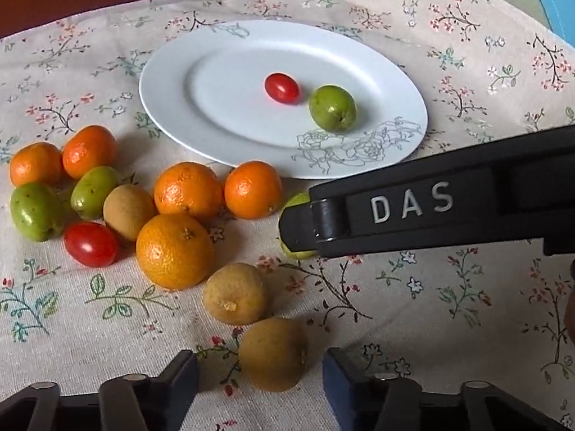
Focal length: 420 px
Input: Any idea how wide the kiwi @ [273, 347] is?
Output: 2.6 centimeters
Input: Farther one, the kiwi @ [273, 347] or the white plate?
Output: the white plate
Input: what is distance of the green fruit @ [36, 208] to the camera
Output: 18.5 centimeters
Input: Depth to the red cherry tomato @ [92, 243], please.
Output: 18.2 centimeters
